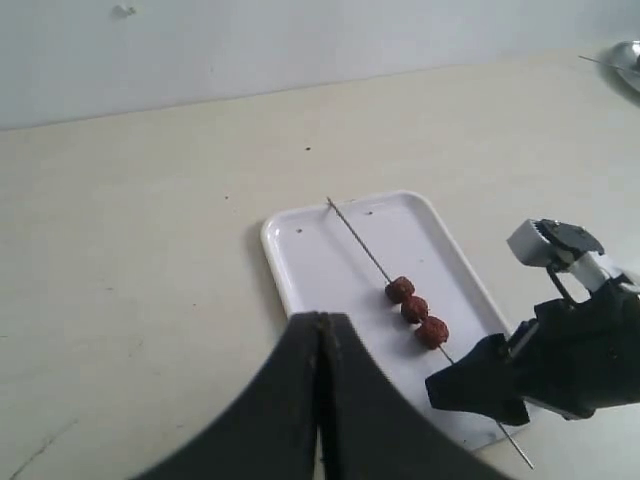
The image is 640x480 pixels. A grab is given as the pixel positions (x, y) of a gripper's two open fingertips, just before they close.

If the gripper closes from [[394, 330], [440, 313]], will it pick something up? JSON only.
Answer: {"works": true}

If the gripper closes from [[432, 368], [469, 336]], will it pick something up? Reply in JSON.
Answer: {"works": false, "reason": "slips"}

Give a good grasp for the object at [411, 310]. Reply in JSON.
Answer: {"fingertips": [[387, 312], [423, 295]]}

